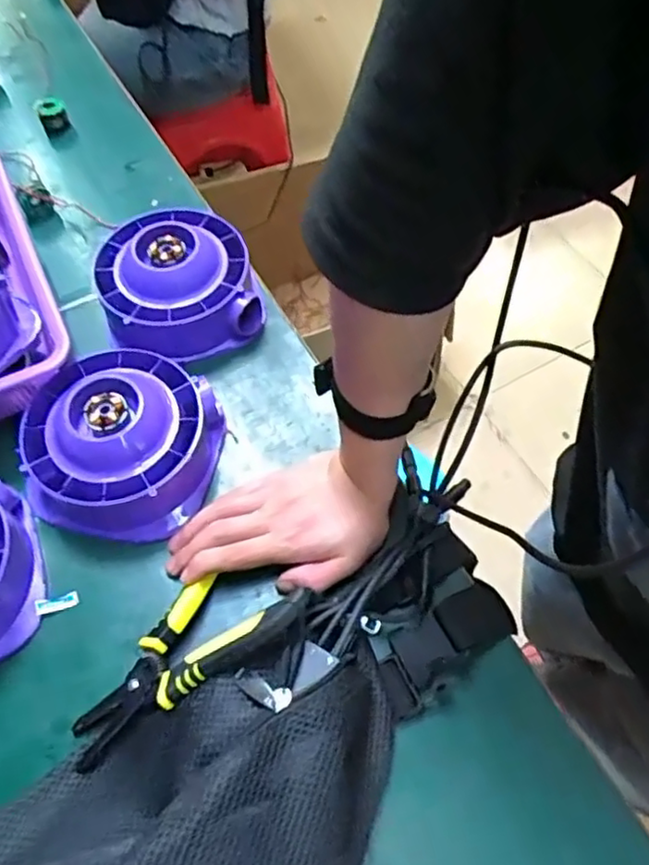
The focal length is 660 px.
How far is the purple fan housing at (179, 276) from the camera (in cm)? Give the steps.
Edges: (95, 286), (258, 286)
Physical span ≈ 13.8 cm
Apparent span = 258 - 95 = 163 px
Depth = focal length · physical span / apparent span = 660 · 13.8 / 163 = 55.9 cm
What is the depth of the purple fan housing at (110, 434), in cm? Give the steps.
Edges: (17, 441), (225, 441)
Physical span ≈ 15.4 cm
Apparent span = 225 - 17 = 208 px
Depth = focal length · physical span / apparent span = 660 · 15.4 / 208 = 48.9 cm
